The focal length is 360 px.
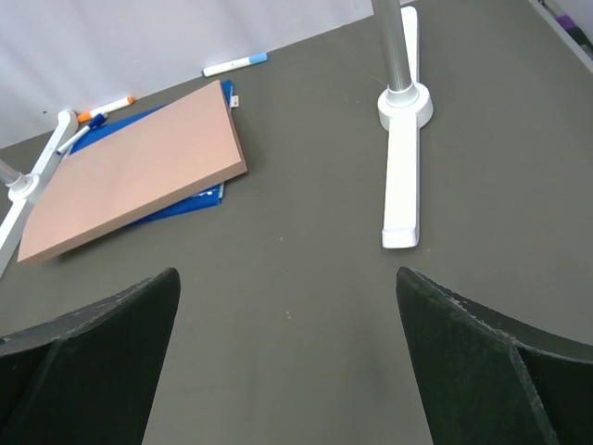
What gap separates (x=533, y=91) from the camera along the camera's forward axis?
389 millimetres

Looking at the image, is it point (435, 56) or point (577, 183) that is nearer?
point (577, 183)

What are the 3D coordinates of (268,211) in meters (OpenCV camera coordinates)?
(-0.032, -0.016, 0.418)

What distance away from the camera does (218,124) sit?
0.49 m

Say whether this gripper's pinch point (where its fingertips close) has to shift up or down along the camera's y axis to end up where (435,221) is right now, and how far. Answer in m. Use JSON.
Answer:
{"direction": "up", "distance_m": 0.024}

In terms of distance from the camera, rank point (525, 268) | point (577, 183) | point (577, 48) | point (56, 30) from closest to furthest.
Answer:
point (525, 268) → point (577, 183) → point (577, 48) → point (56, 30)

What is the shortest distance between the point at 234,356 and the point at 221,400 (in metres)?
0.04

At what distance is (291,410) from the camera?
11.59 inches

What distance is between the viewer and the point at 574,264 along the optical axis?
28.4 cm

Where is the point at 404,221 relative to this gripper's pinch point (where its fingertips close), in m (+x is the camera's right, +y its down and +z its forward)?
(0.102, -0.024, 0.181)

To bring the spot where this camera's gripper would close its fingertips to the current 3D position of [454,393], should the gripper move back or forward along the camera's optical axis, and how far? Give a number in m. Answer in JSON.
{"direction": "back", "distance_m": 0.054}

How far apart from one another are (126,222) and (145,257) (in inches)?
2.09

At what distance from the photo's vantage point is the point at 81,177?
0.53 m

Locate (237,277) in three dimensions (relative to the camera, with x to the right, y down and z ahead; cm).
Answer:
(-6.2, 5.5, 38.3)

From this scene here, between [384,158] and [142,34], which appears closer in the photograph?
[384,158]

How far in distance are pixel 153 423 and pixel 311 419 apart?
5.92 inches

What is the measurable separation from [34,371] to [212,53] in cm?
63.6

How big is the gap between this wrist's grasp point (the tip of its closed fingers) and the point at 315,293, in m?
0.20

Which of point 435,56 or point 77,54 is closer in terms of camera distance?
point 435,56

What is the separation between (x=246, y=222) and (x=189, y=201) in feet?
0.30

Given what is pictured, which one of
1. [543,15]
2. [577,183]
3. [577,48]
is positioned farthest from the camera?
[543,15]

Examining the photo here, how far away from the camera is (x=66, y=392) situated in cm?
7.5

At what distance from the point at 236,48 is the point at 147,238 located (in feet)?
1.17

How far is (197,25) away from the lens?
1.872 feet

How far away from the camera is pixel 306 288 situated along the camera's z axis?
0.35 metres

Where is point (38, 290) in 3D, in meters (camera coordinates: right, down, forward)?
(-0.340, 0.086, 0.473)

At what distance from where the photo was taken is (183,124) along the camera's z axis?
0.53 m
